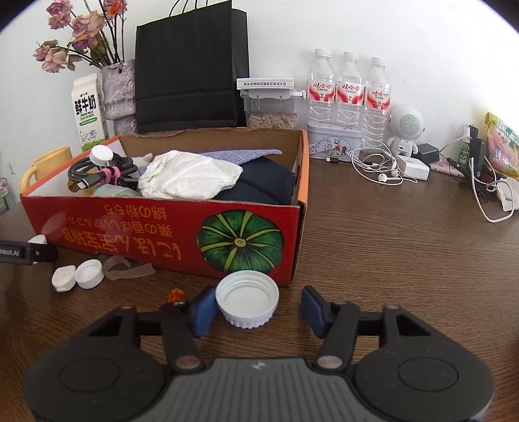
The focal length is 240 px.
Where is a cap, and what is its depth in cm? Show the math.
Location: (247, 296)
Endpoints: (247, 270), (247, 328)
Span in pixels = 328 - 270 = 58 px
Real span ≈ 3.8 cm
Depth = focal length * real span / span in pixels = 240 * 3.8 / 58 = 15.7 cm
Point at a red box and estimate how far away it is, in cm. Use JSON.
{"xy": [204, 238], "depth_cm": 16.0}
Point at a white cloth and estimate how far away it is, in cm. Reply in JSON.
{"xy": [175, 173], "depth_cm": 19.9}
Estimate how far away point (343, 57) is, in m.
0.395
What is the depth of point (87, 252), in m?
0.202
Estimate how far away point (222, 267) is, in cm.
17.5
